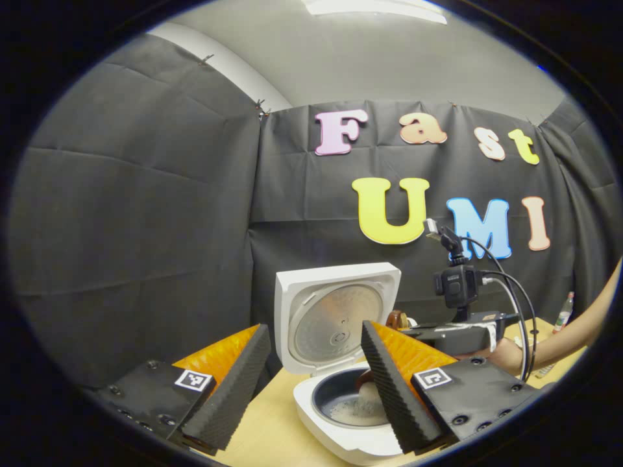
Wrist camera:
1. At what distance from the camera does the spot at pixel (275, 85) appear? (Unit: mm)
About 2018 millimetres.
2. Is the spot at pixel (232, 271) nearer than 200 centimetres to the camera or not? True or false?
True.
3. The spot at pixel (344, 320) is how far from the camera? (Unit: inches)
About 13.7 inches.
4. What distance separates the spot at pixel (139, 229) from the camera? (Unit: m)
About 0.480 metres.
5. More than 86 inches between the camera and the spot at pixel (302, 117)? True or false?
False.
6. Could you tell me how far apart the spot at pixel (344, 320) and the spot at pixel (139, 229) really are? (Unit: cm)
About 64.0 centimetres.
